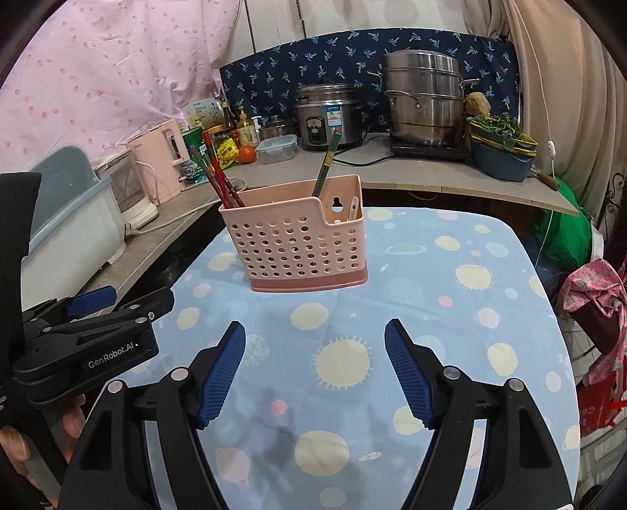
<question>I'm about to grab the pink perforated utensil holder. How wide is it, in mm?</question>
<answer>Measured across, the pink perforated utensil holder comes to 176 millimetres.</answer>
<question>Which of these two is further from the camera: the green chopstick, the pink perforated utensil holder?</question>
<answer>Between the pink perforated utensil holder and the green chopstick, the one that lies farther from the camera is the pink perforated utensil holder.</answer>
